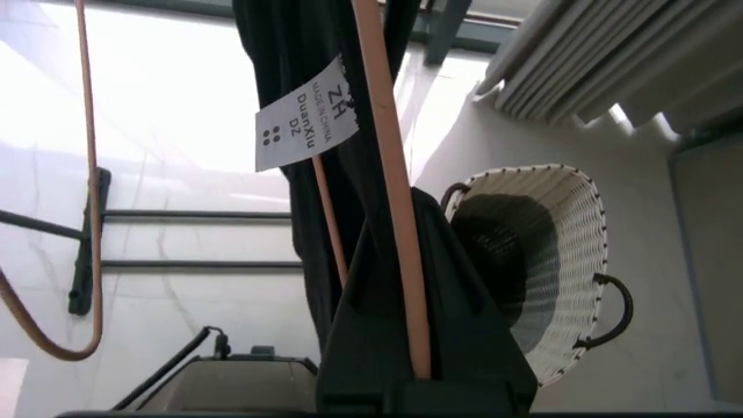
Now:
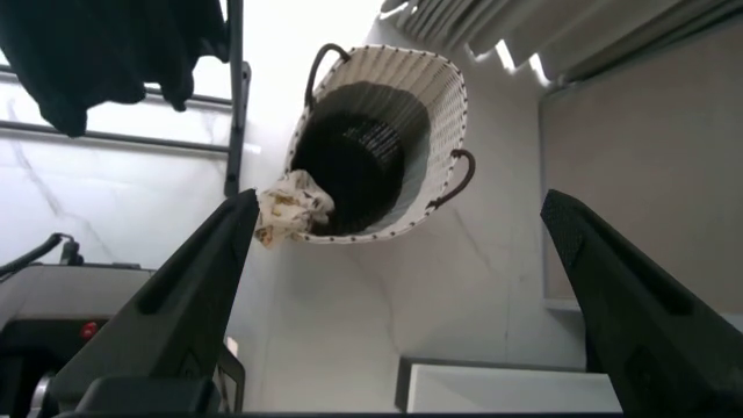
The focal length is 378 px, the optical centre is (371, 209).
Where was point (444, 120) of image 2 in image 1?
[574, 228]
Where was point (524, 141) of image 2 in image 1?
[656, 208]
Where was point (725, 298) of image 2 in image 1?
out of view
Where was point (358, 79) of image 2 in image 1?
[475, 194]
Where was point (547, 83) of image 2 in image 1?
[675, 136]
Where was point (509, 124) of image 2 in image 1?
[634, 192]
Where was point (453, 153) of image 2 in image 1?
[597, 279]
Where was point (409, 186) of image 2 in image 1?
[535, 294]
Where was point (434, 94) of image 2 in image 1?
[559, 199]
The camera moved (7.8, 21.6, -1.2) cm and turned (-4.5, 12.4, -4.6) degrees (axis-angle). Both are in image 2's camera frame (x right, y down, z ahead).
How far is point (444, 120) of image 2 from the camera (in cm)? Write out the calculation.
Match in image 1: (574, 228)
Lens distortion: small
Without the rotation = (574, 228) rotated by (4.5, -12.4, 4.6) degrees = (477, 210)
Disparity in y = 210 - 120 = 90 px
Pixels from centre = 210 - 209 = 1 px
Depth = (focal length * move down - pixels from centre * move ahead) / disparity = (378 * 21.6 - 1 * (-1.2)) / 90 = (8164.8 - (-1.2)) / 90 = 8166 / 90 = 90.7 cm
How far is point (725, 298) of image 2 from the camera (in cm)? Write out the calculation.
Match in image 1: out of view, so can't triangulate
Depth by eye ≈ 95.5 cm
